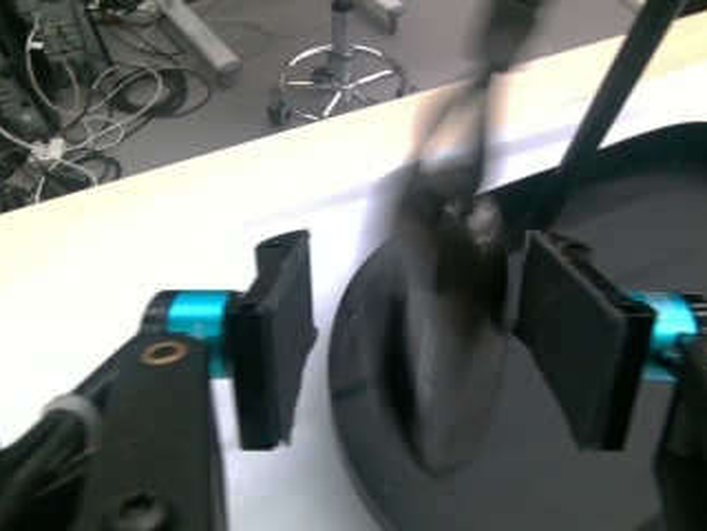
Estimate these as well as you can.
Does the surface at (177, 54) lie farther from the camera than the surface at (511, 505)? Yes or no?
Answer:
yes
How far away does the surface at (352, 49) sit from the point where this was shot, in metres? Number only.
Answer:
1.131
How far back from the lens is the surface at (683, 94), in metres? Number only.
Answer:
0.322
